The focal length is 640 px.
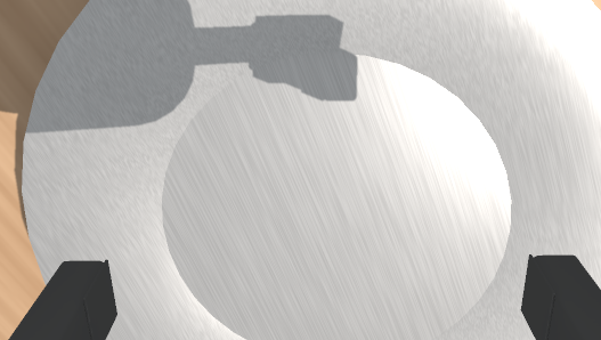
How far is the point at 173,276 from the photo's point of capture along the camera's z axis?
11.33 inches

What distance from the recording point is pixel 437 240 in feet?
0.891

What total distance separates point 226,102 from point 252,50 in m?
0.024

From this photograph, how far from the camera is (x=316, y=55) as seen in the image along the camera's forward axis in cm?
24.4

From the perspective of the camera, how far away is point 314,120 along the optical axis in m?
0.254

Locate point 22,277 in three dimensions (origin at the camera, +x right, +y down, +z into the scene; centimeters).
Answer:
(-13.2, 5.1, 30.0)

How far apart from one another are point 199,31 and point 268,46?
0.086 ft

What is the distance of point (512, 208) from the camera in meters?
0.263

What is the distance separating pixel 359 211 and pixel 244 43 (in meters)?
0.084

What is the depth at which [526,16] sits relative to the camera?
22.4 cm

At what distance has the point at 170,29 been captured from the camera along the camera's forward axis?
0.236 meters

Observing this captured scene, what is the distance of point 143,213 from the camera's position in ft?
0.899

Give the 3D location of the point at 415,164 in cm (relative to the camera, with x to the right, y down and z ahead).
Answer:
(4.7, -0.2, 25.9)
